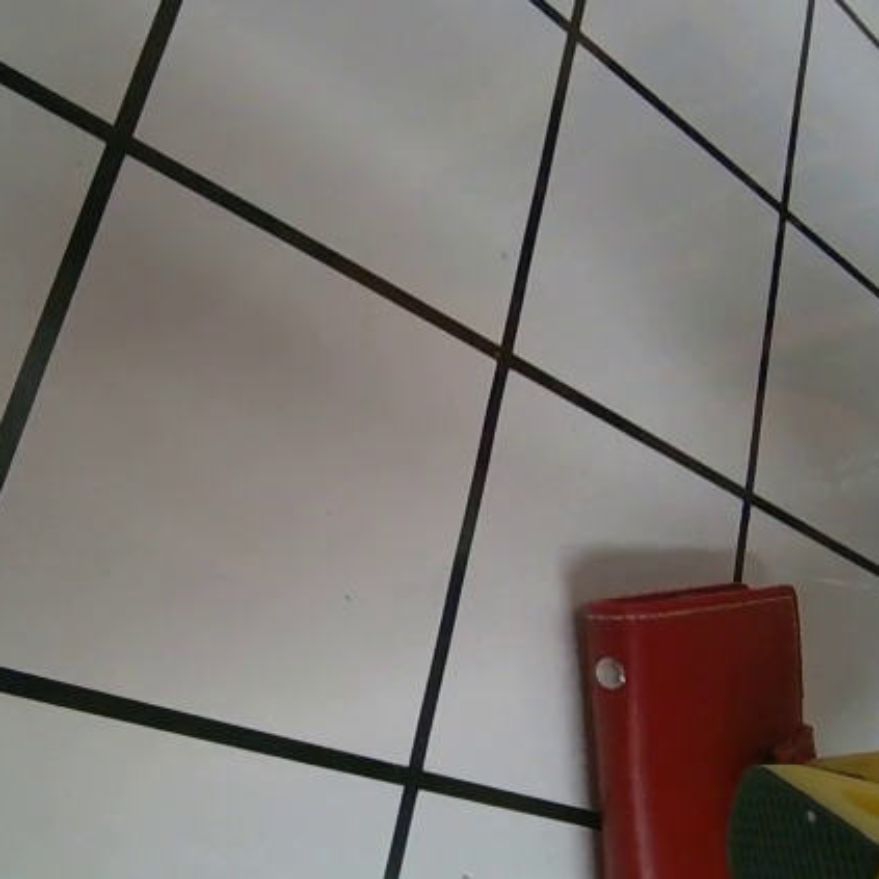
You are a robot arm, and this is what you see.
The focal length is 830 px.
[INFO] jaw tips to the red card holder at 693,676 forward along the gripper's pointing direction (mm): 86
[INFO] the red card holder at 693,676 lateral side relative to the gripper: right
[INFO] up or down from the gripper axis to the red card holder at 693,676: down
